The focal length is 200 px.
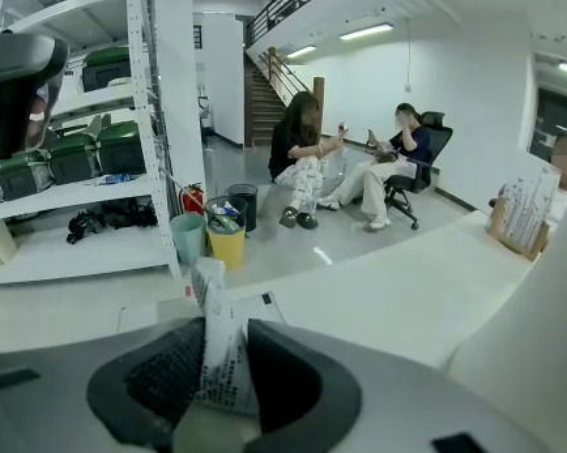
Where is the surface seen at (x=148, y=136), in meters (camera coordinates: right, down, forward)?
(-0.530, -0.374, 0.625)

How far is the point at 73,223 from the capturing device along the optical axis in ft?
2.802

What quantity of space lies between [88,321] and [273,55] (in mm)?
6218

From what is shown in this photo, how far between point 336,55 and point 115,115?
525.0cm

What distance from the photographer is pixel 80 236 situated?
873mm

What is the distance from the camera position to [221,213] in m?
1.043

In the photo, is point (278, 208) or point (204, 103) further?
point (204, 103)

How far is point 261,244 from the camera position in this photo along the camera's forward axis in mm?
1521

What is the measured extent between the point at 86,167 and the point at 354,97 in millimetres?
4872

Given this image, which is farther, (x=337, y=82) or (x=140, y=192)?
(x=337, y=82)

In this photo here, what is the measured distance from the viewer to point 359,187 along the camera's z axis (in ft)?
6.707

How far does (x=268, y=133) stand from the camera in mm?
3704

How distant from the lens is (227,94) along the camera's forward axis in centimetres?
319.9

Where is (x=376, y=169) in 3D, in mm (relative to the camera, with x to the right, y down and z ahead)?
(879, -518, 1782)

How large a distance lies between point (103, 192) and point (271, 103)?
13.955 ft

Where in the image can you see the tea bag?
(218,345)

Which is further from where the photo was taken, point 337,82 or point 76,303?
point 337,82

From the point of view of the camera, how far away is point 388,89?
3.235m
